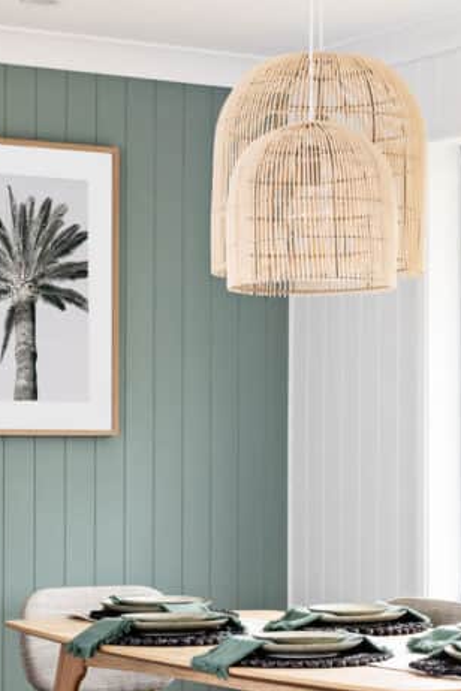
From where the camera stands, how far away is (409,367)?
5.59 meters

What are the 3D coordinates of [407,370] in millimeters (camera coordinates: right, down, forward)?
(563, 78, 5595)

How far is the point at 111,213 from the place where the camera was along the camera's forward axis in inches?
224

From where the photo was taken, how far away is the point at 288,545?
6.04 m

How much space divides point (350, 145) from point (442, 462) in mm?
1967

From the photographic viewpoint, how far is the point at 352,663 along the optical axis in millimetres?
3685

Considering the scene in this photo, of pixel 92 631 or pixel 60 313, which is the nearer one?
pixel 92 631

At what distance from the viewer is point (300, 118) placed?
175 inches

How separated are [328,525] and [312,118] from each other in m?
2.35

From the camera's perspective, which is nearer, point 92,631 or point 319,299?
point 92,631

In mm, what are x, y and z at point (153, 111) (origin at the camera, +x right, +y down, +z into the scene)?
(-251, -764, 5835)

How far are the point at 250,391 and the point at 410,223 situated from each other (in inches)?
79.7

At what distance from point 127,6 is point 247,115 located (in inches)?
51.7

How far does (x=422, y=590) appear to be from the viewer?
546 centimetres

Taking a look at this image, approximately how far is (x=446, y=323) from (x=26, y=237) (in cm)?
135

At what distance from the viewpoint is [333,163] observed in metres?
3.72

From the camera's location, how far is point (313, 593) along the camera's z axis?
5.92 metres

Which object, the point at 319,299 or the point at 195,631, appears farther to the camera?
the point at 319,299

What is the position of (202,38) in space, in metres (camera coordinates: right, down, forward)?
(-0.09, -0.97, 5.66)

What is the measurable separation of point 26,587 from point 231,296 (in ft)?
3.97

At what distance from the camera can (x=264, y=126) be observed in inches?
161
